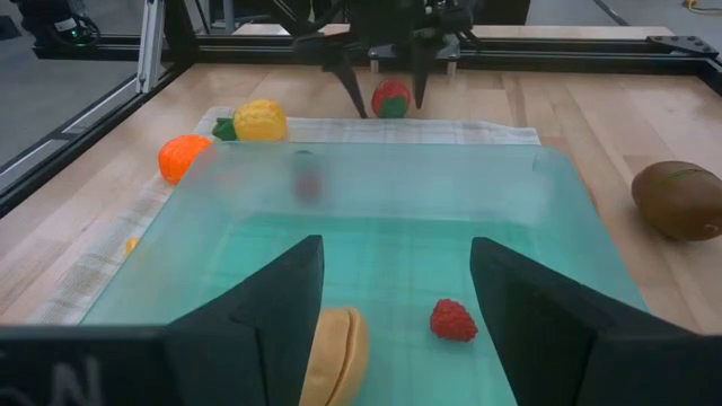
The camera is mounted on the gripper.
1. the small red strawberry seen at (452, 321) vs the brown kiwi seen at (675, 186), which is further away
the brown kiwi
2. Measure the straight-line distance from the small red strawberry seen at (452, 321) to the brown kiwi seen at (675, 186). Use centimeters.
about 19.7 cm
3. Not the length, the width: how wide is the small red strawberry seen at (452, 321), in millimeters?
about 27 mm
